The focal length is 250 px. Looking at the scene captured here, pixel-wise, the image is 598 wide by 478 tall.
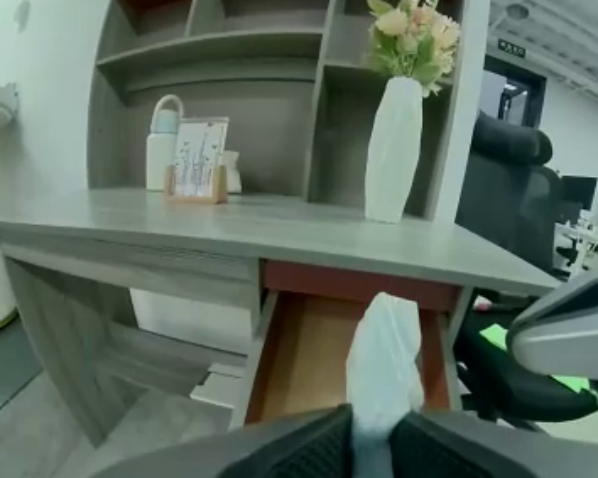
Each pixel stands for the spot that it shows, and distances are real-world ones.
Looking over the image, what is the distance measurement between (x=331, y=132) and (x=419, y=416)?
0.589 m

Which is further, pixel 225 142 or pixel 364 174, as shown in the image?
pixel 225 142

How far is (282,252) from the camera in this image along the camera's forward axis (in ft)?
0.653

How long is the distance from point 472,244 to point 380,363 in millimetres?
275

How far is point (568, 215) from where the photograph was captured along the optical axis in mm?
1669

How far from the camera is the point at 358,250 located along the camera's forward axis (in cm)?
20.3

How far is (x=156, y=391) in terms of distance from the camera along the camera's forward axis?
1.822ft

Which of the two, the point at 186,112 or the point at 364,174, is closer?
the point at 364,174

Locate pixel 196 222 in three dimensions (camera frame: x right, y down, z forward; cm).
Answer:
(-10.9, -1.9, 27.7)

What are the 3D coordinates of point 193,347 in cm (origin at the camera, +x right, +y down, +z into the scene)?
(-31.3, 29.7, 69.3)

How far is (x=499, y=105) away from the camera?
2585 mm

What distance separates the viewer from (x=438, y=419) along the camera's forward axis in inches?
2.72

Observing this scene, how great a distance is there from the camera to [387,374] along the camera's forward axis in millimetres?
86

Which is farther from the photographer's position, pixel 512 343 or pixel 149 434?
pixel 149 434

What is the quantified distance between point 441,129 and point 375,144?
0.206 m

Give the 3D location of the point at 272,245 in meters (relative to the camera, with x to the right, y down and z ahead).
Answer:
(-0.020, 0.005, 0.202)

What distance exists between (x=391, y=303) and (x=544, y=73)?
4.117 metres

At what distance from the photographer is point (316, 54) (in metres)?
0.533

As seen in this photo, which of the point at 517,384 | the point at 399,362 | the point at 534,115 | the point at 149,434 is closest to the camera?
the point at 399,362

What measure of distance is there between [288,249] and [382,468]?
155 mm

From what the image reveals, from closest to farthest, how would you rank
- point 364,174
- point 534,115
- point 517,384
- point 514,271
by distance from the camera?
point 514,271 < point 517,384 < point 364,174 < point 534,115

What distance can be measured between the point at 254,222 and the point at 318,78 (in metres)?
0.335

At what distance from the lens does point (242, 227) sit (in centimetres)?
26.2
